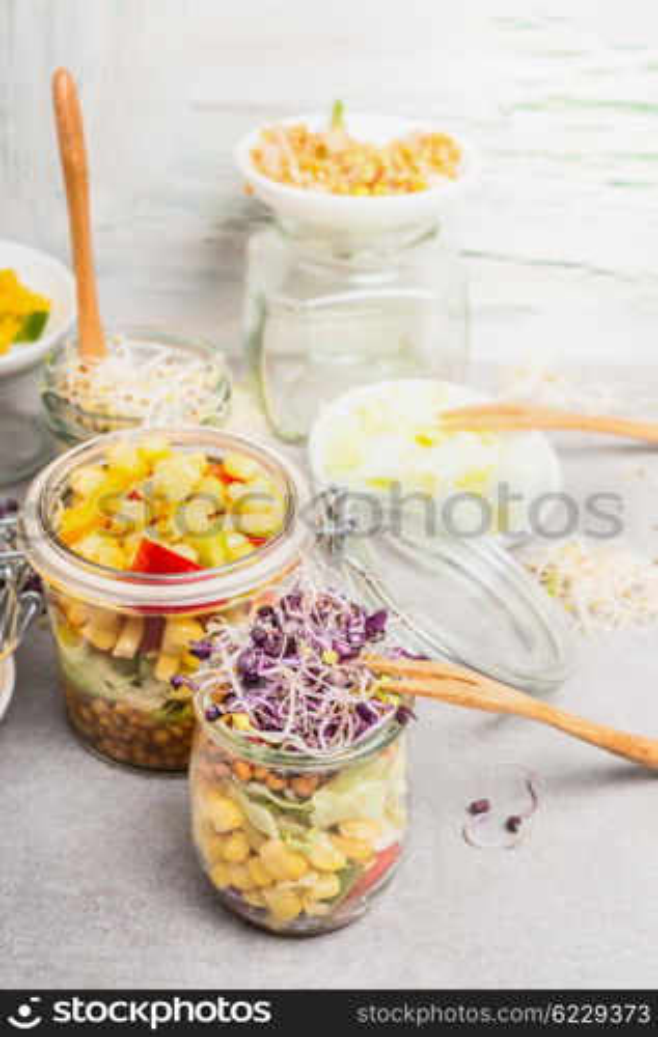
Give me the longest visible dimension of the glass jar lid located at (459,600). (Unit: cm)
around 11.3 centimetres
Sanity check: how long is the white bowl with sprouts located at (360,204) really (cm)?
around 10.1 centimetres
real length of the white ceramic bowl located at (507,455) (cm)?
around 11.3 centimetres
